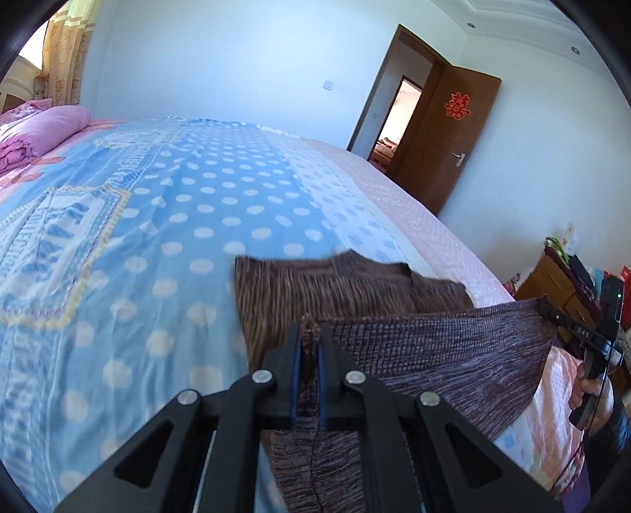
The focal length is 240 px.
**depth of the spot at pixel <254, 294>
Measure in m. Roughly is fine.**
0.26 m

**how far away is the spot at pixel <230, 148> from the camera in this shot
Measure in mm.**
658 mm

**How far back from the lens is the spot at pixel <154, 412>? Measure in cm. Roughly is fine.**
14 cm

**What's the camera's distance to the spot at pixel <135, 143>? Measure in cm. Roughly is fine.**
52 cm

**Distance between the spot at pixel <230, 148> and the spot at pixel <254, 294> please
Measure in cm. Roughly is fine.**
59 cm

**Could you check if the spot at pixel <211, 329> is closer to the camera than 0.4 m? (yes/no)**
yes

